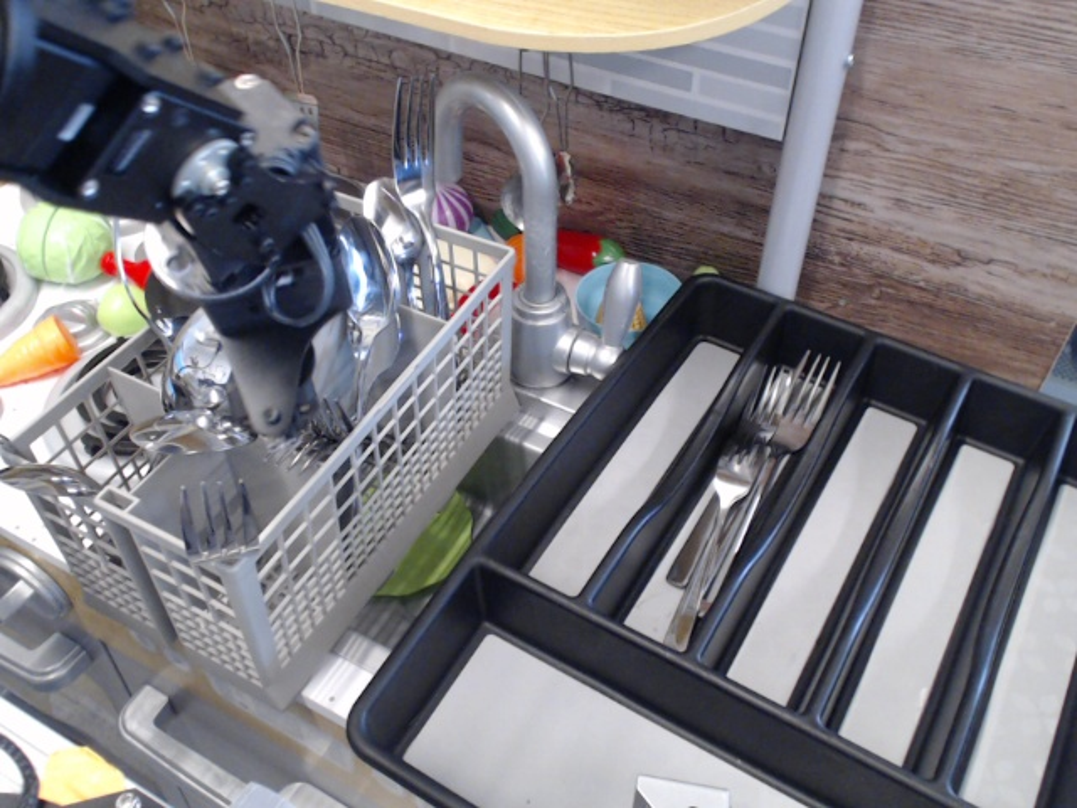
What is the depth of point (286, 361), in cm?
34.2
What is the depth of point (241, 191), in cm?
25.2
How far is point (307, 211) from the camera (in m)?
0.289
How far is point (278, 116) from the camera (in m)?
0.279
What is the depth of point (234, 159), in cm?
24.0
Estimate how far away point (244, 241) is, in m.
0.273
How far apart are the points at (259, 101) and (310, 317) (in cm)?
8.6
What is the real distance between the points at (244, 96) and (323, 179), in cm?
3.0
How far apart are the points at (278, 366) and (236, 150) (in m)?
0.113
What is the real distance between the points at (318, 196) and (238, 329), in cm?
7.3
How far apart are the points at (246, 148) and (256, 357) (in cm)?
11.3
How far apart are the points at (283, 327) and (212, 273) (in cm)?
5.5
